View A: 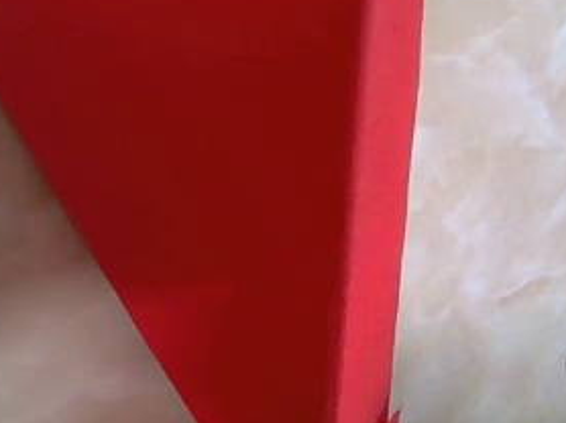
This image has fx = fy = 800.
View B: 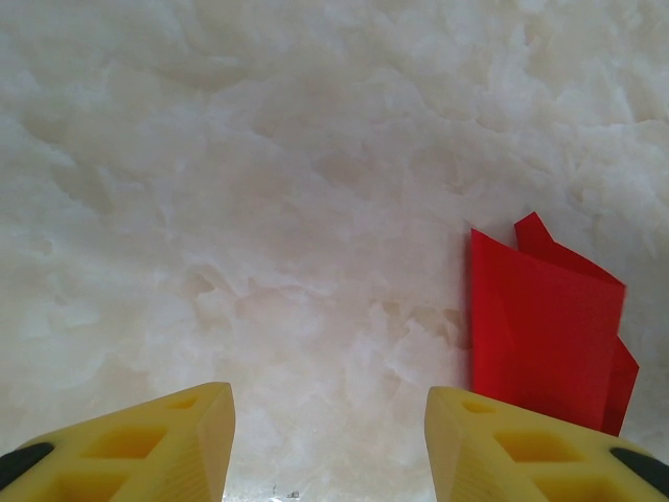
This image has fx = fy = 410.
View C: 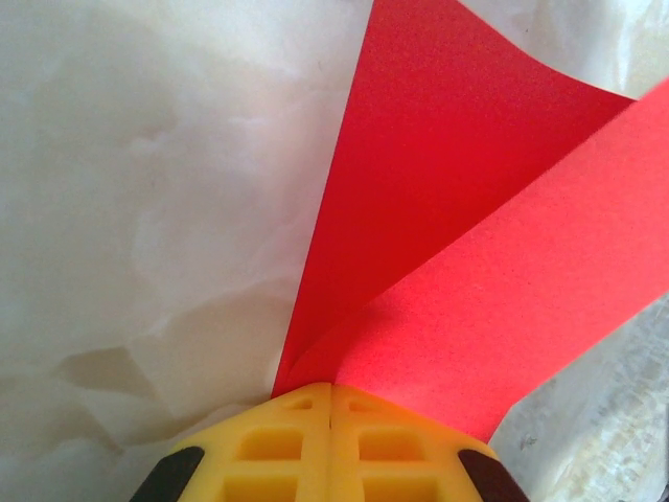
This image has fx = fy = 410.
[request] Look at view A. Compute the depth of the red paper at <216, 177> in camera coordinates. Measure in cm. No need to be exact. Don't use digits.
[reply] Twelve centimetres
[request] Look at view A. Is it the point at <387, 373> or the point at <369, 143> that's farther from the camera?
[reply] The point at <387, 373>
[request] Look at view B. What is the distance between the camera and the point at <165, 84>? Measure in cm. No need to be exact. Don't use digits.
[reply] Nineteen centimetres
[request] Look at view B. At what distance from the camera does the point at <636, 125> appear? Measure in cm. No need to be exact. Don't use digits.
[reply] Twenty-seven centimetres
